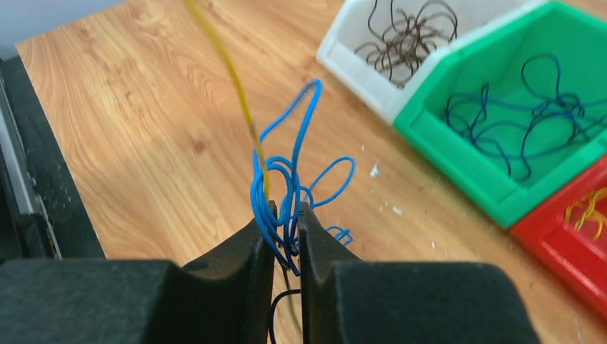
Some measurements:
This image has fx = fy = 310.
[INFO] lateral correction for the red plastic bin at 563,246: Right
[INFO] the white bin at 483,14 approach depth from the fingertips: 25.5 cm
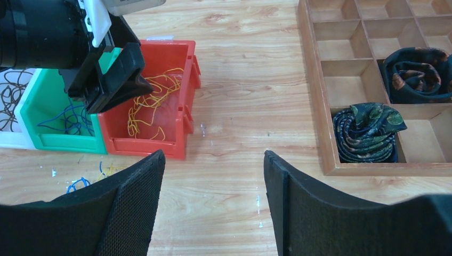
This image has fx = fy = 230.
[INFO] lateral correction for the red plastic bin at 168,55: Left
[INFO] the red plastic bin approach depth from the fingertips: 25.4 cm
